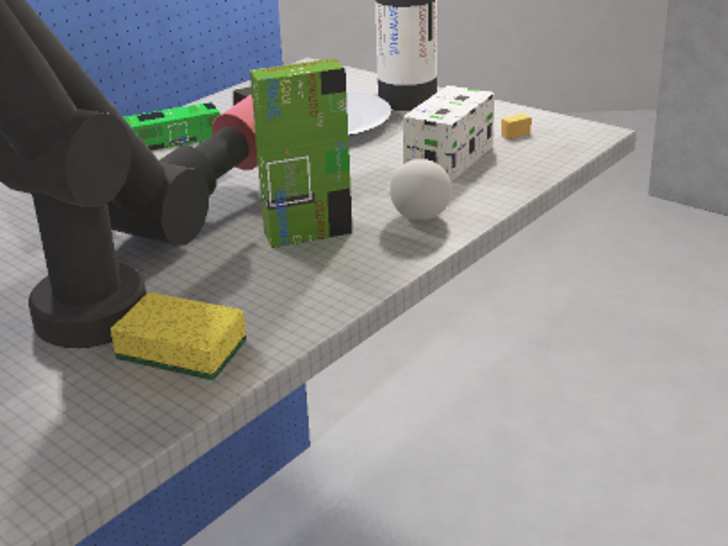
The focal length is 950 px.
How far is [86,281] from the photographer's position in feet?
2.864

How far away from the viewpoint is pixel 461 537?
1.908m

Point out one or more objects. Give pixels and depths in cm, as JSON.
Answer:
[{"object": "box", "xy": [450, 129], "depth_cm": 113.7}, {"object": "bottle", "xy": [405, 4], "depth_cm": 130.6}, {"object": "ball", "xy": [420, 190], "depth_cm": 104.2}, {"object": "sponge", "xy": [179, 336], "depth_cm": 83.8}]

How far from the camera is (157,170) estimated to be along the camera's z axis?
3.193 ft

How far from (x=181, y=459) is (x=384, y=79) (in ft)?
2.501

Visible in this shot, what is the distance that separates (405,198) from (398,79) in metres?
0.373

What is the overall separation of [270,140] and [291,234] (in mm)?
116

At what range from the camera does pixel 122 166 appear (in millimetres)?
849

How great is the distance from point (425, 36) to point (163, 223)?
54.4 centimetres

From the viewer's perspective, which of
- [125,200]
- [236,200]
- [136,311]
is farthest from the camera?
[236,200]

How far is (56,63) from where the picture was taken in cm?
78.3

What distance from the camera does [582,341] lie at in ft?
8.072

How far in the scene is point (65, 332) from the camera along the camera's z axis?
2.860ft

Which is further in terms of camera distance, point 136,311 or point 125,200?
point 125,200

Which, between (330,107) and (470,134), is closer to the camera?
(330,107)

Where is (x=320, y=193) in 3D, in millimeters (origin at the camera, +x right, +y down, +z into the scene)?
(-47, -86, 1027)

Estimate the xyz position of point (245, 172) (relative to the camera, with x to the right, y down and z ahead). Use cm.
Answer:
(-15.3, -13.0, 121.9)

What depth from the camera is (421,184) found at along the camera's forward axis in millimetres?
1042
